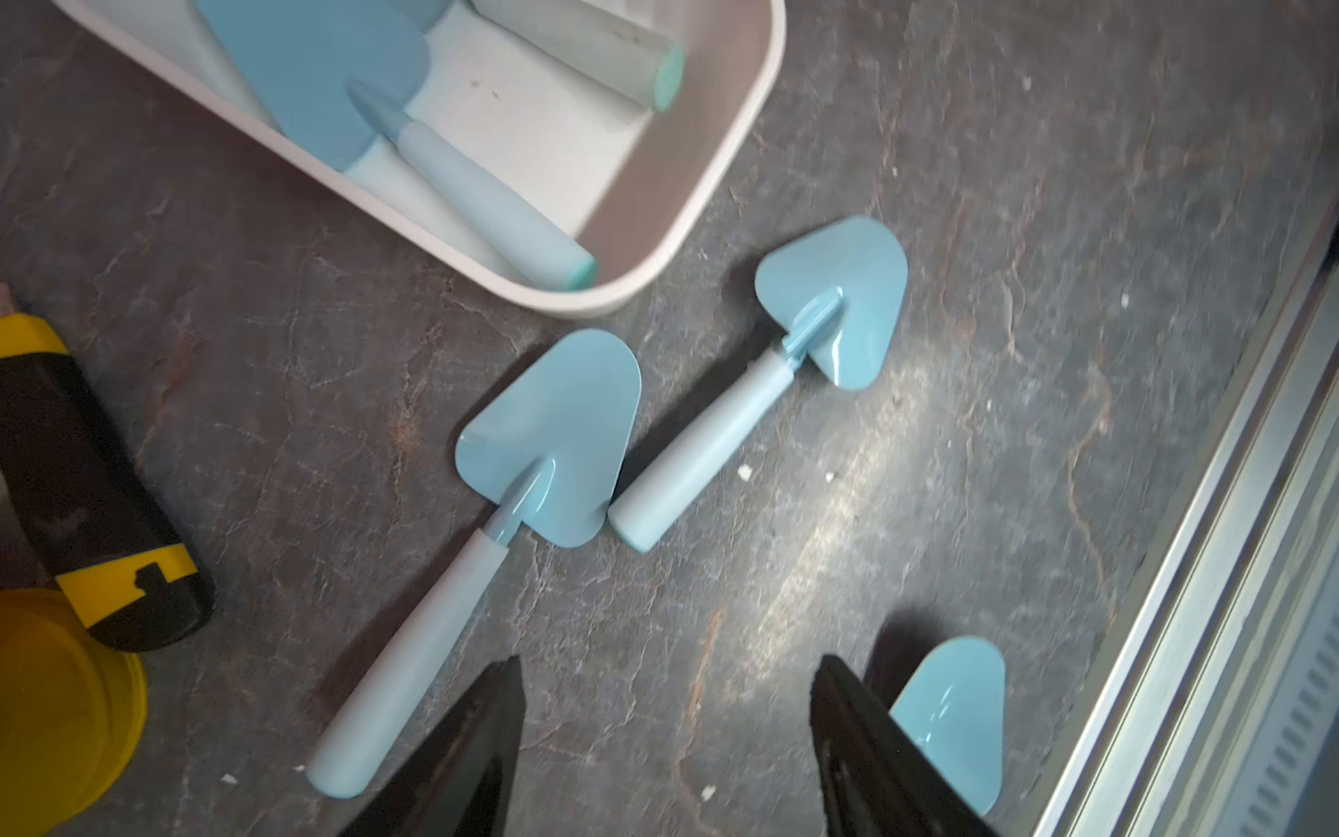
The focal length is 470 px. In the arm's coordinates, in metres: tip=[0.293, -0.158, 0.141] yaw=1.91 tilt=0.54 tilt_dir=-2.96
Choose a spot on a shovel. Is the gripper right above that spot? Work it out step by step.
Shovel: at (541, 448)
Going straight down, the gripper lands at: (640, 555)
Gap right in the picture ≈ -0.045 m
Gap up in the picture ≈ 0.043 m
Picture right, in the arm's axes = (cos(yaw), sin(yaw)) = (cos(1.91), sin(1.91)) = (-0.333, 0.943)
Picture up, in the arm's axes = (-sin(yaw), cos(yaw)) = (-0.943, -0.333)
Move = gap right · picture right + gap up · picture up = -0.045 · (-0.333, 0.943) + 0.043 · (-0.943, -0.333) = (-0.026, -0.057) m
Goal = tip + move = (0.293, -0.158) + (-0.026, -0.057) = (0.267, -0.215) m
Length of the move = √((-0.026)² + (-0.057)²) = 0.063 m
Lined up (within 0.02 m)? 0.063 ≥ 0.02, so no
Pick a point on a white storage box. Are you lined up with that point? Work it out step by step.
White storage box: at (616, 169)
Going straight down, the gripper lands at: (640, 555)
Gap right in the picture ≈ -0.012 m
Gap up in the picture ≈ 0.172 m
Picture right, in the arm's axes = (cos(yaw), sin(yaw)) = (cos(1.91), sin(1.91)) = (-0.333, 0.943)
Picture up, in the arm's axes = (-sin(yaw), cos(yaw)) = (-0.943, -0.333)
Move = gap right · picture right + gap up · picture up = -0.012 · (-0.333, 0.943) + 0.172 · (-0.943, -0.333) = (-0.158, -0.069) m
Goal = tip + move = (0.293, -0.158) + (-0.158, -0.069) = (0.135, -0.227) m
Length of the move = √((-0.158)² + (-0.069)²) = 0.172 m
Lined up (within 0.02 m)? 0.172 ≥ 0.02, so no
